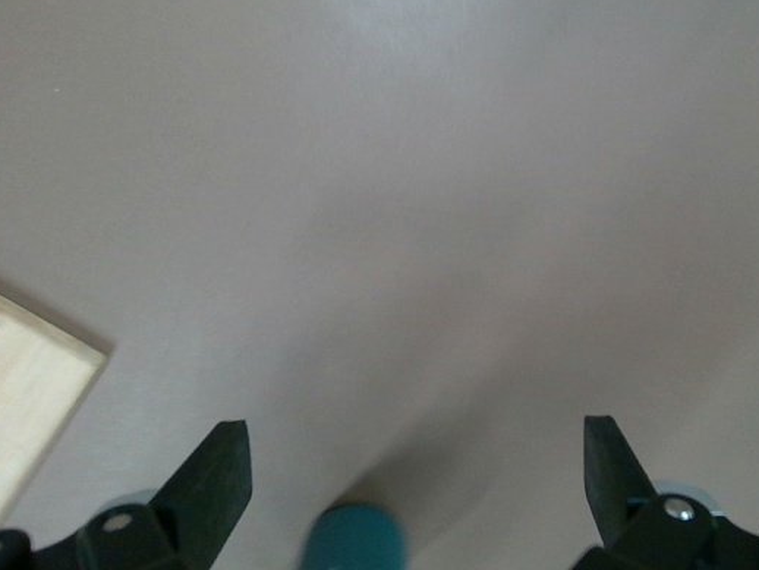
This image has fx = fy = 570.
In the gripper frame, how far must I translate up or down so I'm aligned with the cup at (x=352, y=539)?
down 17.6 cm
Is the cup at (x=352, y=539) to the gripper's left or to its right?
left
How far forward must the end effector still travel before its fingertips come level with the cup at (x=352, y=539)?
19.2 cm
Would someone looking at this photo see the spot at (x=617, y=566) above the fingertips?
no
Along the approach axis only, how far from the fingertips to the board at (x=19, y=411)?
19.8 cm
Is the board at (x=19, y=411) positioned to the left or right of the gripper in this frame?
left
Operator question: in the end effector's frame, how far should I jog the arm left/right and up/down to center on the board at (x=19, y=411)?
left 27.2 cm, down 8.8 cm
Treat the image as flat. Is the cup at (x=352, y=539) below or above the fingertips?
below
